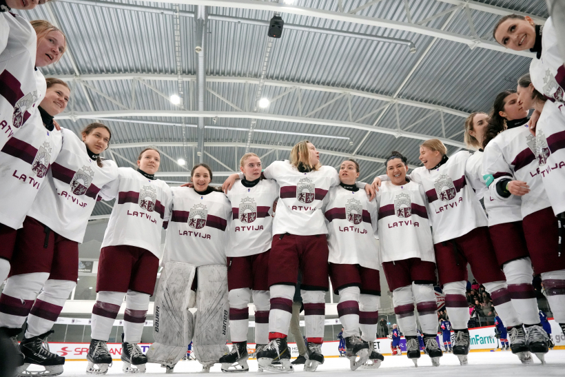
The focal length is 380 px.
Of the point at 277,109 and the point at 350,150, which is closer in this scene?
the point at 277,109

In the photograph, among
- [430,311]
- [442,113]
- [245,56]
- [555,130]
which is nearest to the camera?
[555,130]

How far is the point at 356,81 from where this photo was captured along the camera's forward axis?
981 cm

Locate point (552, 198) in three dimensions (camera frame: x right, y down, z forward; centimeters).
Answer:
(142, 5, 202)

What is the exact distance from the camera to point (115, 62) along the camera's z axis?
9.05m

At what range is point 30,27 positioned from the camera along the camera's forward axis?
1635mm

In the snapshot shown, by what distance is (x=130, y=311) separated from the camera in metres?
3.04

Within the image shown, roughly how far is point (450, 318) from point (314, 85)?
7803 millimetres

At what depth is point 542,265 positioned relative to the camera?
2145 mm

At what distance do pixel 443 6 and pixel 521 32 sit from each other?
6.47m

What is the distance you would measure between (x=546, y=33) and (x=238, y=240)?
2458 millimetres

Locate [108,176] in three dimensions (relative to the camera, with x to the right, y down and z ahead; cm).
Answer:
(-139, -10, 306)

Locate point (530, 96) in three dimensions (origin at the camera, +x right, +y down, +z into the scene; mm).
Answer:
(1501, -554, 2316)

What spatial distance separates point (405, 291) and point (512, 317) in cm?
77

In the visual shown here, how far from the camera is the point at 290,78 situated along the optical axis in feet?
31.7

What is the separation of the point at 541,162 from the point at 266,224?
2.00 meters

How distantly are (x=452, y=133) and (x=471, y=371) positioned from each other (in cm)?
1162

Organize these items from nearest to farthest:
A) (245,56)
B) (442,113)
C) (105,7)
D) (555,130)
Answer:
(555,130) → (105,7) → (245,56) → (442,113)

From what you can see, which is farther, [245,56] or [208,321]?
[245,56]

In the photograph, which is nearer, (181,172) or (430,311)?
(430,311)

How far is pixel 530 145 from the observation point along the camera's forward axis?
2.41m

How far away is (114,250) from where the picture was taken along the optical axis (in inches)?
119

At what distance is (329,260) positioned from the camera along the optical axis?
3.04 metres
